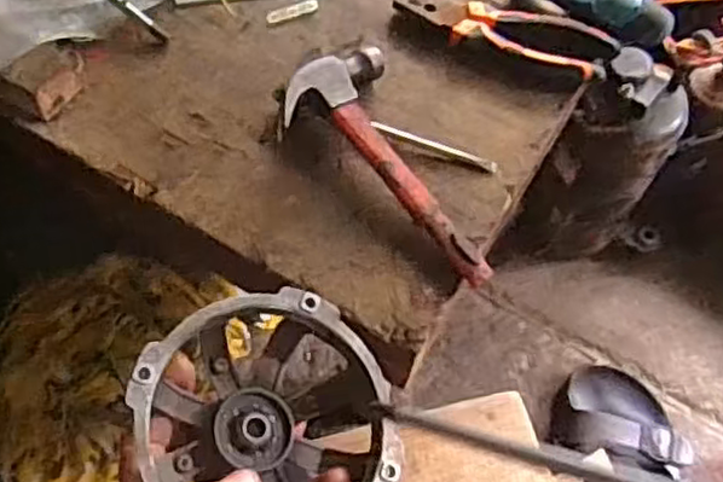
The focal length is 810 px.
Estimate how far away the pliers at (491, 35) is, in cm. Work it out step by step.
Opposite edges: (392, 1), (603, 59)
True span across the line of sight ≈ 15.6 cm
Span in the image = √((603 − 392)² + (59 − 1)²) = 219 px
Distance = focal length × true span / span in the image = 810 × 15.6 / 219 = 57.7 cm
